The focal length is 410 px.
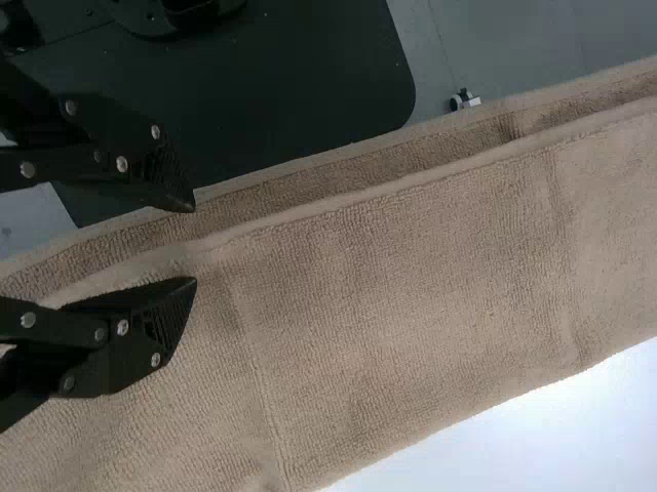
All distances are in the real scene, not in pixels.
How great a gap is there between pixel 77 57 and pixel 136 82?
8.3 cm

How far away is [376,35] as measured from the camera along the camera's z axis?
2.169ft

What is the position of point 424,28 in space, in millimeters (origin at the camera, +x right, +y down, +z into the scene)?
(219, -518, 962)

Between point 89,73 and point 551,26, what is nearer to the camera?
point 89,73

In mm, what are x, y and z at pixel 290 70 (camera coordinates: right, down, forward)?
(-68, -276, 639)

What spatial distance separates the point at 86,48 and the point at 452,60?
2.517 feet

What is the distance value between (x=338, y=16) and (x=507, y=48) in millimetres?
569

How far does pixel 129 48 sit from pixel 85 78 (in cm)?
7.7

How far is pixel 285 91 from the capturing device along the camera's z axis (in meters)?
0.643

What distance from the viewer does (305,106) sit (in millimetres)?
653

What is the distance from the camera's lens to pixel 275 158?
656 mm

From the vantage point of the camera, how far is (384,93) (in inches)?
26.62

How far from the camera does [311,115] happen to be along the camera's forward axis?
0.657 m

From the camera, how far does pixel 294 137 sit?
657mm

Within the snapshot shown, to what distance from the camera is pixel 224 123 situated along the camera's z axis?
0.630 meters

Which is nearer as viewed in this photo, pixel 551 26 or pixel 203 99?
pixel 203 99

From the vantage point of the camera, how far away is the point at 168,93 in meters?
0.606

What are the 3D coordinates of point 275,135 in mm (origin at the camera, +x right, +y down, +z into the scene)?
(-92, -174, 651)

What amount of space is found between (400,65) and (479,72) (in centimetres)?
40.8

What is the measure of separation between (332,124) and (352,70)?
0.310ft
